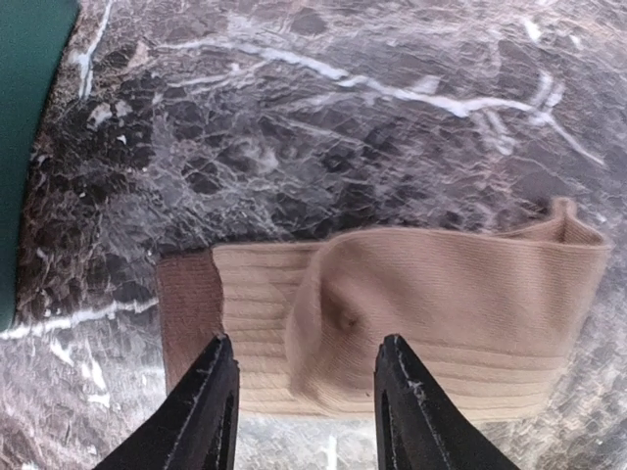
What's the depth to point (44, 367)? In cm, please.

14.9 centimetres

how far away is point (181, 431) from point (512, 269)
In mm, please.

115 millimetres

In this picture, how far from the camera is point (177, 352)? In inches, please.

5.4 inches

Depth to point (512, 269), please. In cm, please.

10.6 centimetres

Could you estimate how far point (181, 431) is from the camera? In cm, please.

4.5 centimetres

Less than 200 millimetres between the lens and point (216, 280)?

yes

